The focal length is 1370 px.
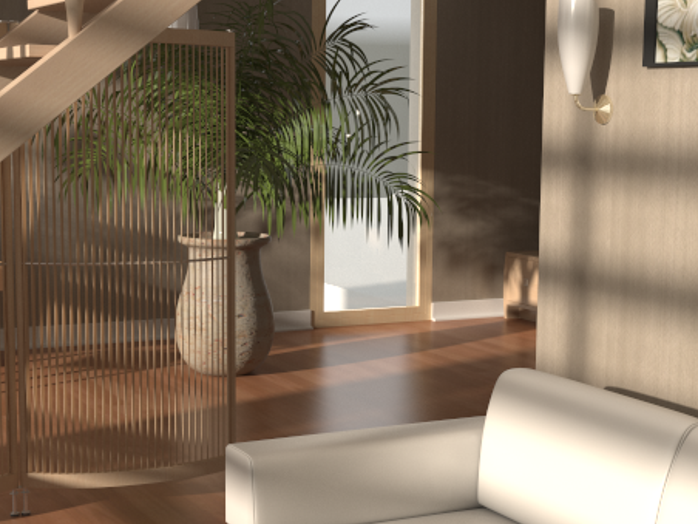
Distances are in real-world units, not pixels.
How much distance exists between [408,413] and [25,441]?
214 cm

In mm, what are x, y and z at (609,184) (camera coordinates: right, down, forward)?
(716, -212, 3735)

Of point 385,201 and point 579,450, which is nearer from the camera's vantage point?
point 579,450

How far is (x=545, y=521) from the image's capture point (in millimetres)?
3169

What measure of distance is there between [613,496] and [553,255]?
1.15 meters

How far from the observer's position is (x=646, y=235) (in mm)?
3598

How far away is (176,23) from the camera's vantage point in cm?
542

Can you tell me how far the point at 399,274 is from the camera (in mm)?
9071

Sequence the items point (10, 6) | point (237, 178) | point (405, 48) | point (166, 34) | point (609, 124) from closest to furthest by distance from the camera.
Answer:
point (609, 124) < point (166, 34) < point (237, 178) < point (10, 6) < point (405, 48)

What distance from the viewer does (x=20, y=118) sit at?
11.0 feet

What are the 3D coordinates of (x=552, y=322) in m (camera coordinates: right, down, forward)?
(0.60, 0.18, 4.00)

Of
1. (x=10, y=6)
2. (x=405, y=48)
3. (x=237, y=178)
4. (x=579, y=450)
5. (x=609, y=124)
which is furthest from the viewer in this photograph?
(x=405, y=48)

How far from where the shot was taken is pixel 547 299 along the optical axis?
158 inches

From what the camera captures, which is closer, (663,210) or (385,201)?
(663,210)

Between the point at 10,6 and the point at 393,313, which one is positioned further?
the point at 393,313

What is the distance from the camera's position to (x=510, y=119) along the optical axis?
9323 millimetres

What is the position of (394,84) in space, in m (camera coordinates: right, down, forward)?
(0.30, -1.15, 8.91)

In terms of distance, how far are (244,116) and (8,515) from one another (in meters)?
2.85

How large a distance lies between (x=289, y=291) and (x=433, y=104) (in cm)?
157

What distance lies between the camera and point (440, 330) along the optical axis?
28.8ft

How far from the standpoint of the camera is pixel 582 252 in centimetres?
385

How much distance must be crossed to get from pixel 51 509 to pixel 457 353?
11.7 feet

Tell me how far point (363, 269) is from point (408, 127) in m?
0.98
